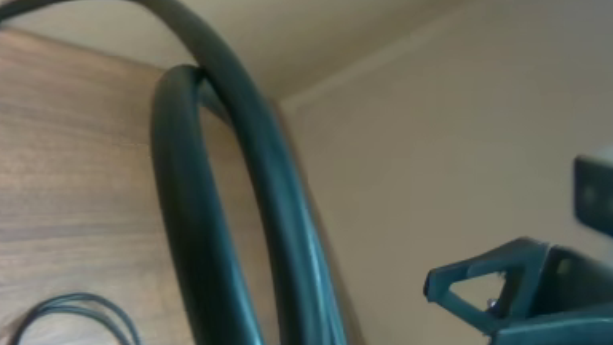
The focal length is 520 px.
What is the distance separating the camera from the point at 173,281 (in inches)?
23.92

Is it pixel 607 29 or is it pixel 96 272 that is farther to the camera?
pixel 607 29

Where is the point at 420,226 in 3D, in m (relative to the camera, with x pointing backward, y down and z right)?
(-0.931, 0.097, 0.206)

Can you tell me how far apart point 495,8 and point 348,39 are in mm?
256

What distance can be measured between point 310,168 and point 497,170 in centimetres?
35.1

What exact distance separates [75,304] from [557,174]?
728mm

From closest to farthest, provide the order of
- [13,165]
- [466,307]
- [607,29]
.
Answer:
[466,307] → [13,165] → [607,29]

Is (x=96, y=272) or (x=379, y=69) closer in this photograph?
(x=96, y=272)

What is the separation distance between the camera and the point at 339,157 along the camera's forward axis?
100.4 centimetres

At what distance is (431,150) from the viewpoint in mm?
927

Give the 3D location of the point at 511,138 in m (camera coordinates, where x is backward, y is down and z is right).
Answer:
(-0.870, -0.057, 0.345)

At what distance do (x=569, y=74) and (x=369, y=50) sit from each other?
339mm

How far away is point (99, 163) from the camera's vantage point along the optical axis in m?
0.586

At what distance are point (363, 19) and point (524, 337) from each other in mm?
701

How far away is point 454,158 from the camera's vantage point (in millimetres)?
909

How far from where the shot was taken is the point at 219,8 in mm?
665

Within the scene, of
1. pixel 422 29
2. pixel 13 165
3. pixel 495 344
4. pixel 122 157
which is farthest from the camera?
pixel 422 29

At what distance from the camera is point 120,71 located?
0.679 metres

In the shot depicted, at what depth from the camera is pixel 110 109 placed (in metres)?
0.636

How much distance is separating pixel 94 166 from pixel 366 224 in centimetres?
54.1

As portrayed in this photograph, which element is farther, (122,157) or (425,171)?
(425,171)

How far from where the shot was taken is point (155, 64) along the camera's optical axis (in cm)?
74.3

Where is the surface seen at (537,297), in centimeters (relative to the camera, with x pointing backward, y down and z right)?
(-29.8, 7.3, 13.5)
